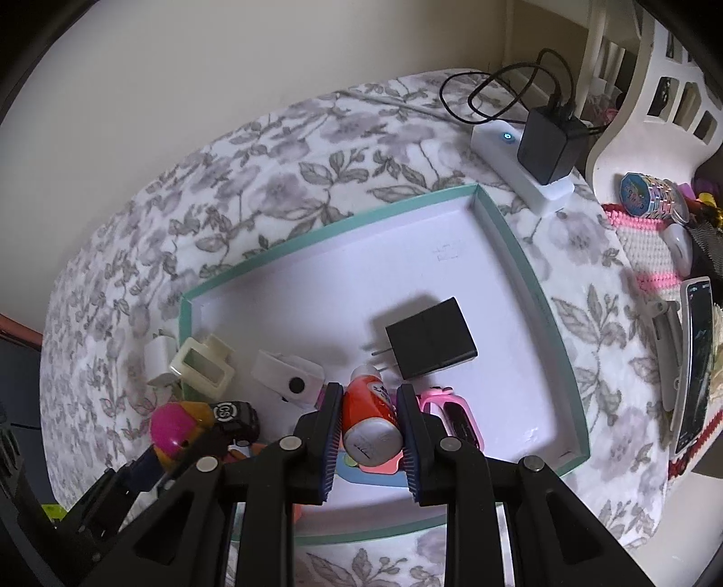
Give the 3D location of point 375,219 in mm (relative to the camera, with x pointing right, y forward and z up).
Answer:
(7, 217, 81)

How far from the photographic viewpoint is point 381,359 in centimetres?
20.5

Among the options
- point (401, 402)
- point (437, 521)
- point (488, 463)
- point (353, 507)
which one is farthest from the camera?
point (353, 507)

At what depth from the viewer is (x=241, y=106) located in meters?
0.324

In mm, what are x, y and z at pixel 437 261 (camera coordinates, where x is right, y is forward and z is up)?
(57, 218, 46)

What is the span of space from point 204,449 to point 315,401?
72 mm

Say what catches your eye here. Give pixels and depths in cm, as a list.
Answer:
- white power strip (520, 167): 20.1 cm
- pink clip (452, 413): 16.8 cm
- white holder (289, 377): 16.1 cm
- black adapter (549, 149): 15.5 cm
- black charger (432, 344): 17.2 cm

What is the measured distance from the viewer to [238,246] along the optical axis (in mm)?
265

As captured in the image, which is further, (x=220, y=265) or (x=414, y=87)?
(x=414, y=87)

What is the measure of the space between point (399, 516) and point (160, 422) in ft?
0.572

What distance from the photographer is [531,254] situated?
0.675ft

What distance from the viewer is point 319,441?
0.079 meters

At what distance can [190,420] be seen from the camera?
0.405ft

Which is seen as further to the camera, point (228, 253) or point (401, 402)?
point (228, 253)

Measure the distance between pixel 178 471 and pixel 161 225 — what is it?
0.374 metres

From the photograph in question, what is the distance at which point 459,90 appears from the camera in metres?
0.284

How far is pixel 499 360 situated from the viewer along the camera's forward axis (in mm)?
188

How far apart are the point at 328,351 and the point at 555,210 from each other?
0.250 meters
